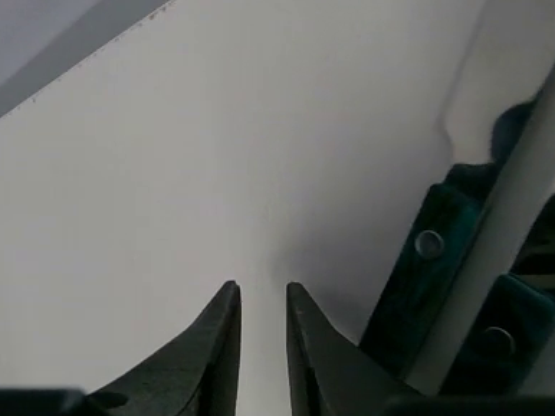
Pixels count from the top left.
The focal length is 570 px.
<question>From where the camera stands, is the spot at (x=468, y=318) or the spot at (x=49, y=362) closer? Return JSON.</question>
<answer>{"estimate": "spot at (x=468, y=318)"}</answer>
<question>Is it the case that the spot at (x=121, y=91) lies farther from the camera than the spot at (x=324, y=183)? Return JSON.</question>
<answer>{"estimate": true}</answer>
<question>Could you estimate how far the spot at (x=143, y=100) is from the camera (m)? Return JSON.</question>
<answer>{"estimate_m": 0.202}</answer>
<question>distance from camera to the spot at (x=63, y=353) (m)? Return JSON.</question>
<answer>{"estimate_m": 0.269}</answer>
<question>What's the depth to the spot at (x=332, y=20) (m)? Return JSON.</question>
<answer>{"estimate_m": 0.140}</answer>
<question>What is the distance between the spot at (x=143, y=100) and the spot at (x=63, y=353), measured point to point (m)? Return JSON.</question>
<answer>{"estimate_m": 0.139}</answer>
